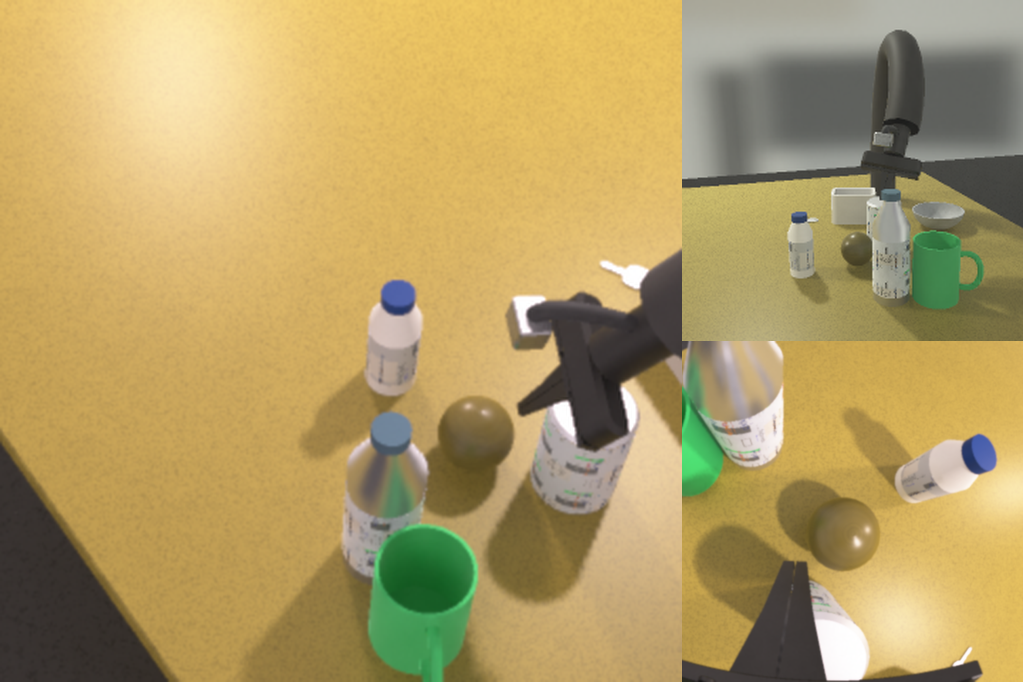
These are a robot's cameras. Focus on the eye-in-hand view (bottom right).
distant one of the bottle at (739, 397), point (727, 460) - Point (727, 460)
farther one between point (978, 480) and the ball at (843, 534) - Point (978, 480)
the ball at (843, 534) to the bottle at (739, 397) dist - 12.0 cm
